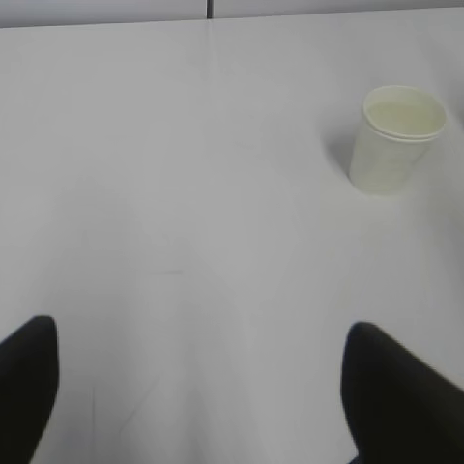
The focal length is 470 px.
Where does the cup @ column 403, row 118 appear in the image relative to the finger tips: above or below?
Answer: above
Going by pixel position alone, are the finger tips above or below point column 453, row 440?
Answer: above
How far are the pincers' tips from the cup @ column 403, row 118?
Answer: 13.9 inches
